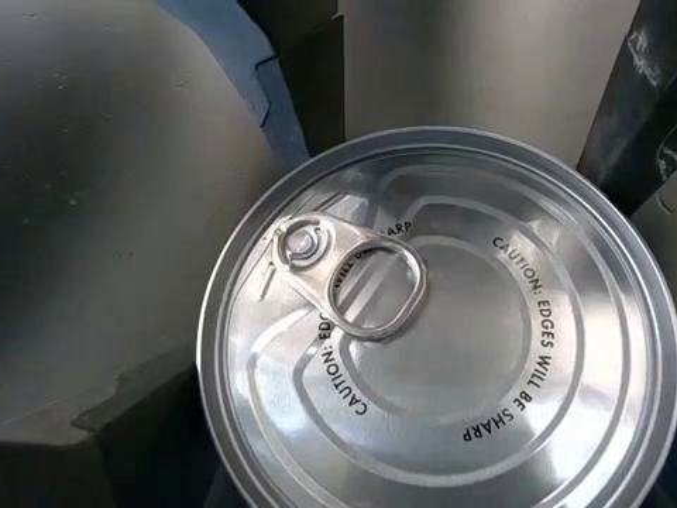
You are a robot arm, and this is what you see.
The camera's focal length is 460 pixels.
The lateral move that lines the hand up with the tin lid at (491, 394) is 7mm right.
